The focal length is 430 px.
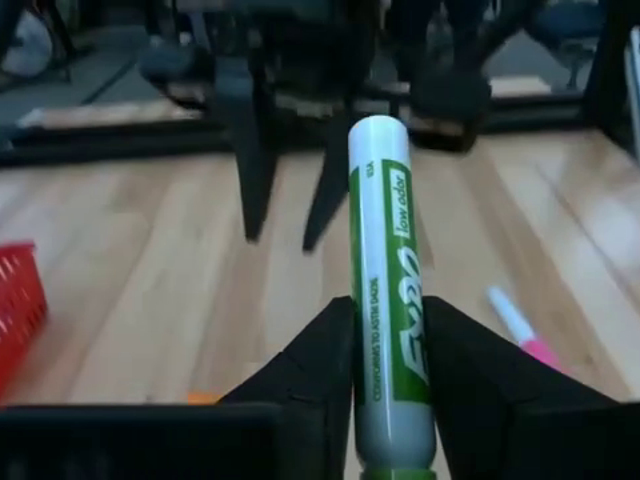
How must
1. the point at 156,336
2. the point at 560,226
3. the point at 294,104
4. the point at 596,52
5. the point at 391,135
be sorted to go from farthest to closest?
the point at 596,52, the point at 560,226, the point at 156,336, the point at 294,104, the point at 391,135

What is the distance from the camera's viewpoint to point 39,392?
0.905 feet

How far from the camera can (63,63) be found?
12.102 ft

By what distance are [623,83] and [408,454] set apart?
0.51 metres

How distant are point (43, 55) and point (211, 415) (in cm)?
424.0

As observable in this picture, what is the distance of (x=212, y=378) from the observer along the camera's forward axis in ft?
0.89

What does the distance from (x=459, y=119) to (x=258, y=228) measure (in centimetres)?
11.6

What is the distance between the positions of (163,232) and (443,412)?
357 millimetres

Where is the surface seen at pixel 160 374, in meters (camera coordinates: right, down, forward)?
(-0.099, 0.084, 0.276)

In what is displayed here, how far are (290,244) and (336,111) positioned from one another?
16.8 centimetres

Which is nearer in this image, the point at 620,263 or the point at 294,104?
the point at 294,104

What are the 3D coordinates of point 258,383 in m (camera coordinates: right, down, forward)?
(-0.009, 0.021, 0.064)

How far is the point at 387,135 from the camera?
0.12m

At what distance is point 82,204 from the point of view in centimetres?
45.1

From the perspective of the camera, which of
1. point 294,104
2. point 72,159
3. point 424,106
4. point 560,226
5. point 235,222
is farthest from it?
point 72,159

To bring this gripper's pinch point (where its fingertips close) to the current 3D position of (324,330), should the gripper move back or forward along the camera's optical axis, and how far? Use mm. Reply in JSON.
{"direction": "back", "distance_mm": 24}

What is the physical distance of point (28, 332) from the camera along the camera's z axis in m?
0.30

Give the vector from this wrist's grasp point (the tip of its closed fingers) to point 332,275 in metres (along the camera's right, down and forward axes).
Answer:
(-0.008, 0.007, 0.222)

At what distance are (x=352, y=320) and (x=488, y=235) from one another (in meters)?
0.29

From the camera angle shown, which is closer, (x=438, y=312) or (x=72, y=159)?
(x=438, y=312)

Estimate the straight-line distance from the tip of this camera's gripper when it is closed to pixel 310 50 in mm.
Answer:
156

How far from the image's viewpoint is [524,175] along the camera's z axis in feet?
1.36

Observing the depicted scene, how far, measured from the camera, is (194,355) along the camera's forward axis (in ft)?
0.93

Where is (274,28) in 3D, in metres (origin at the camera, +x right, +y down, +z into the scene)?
(-0.022, -0.103, 0.213)

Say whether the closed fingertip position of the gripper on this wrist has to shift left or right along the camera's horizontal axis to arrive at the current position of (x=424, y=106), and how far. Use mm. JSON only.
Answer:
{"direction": "right", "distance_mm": 32}

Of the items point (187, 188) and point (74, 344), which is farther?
point (187, 188)

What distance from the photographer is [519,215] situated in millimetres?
365
